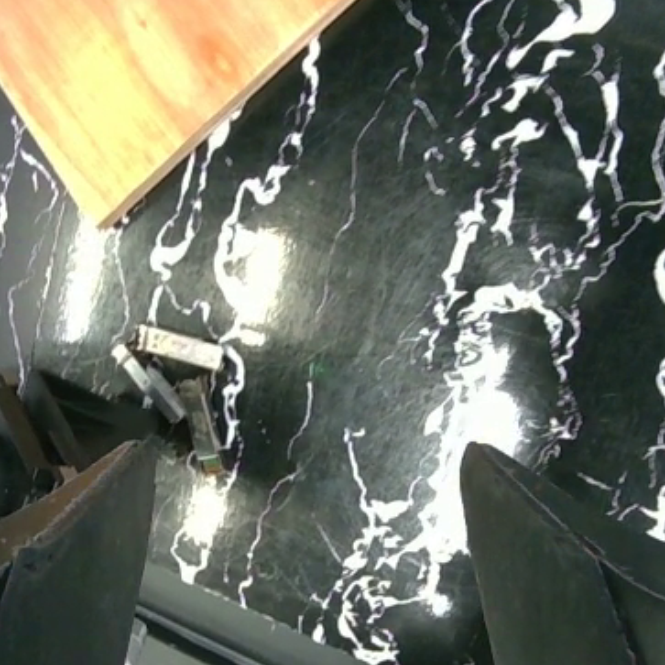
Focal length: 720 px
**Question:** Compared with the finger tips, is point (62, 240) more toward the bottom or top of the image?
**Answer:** Point (62, 240) is closer to the top edge than the finger tips.

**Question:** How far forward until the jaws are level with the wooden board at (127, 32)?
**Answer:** 30.3 cm from the fingertips.

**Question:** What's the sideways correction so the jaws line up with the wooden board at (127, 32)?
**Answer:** 9.8 cm to the left.

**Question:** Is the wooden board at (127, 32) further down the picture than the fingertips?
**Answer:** No.

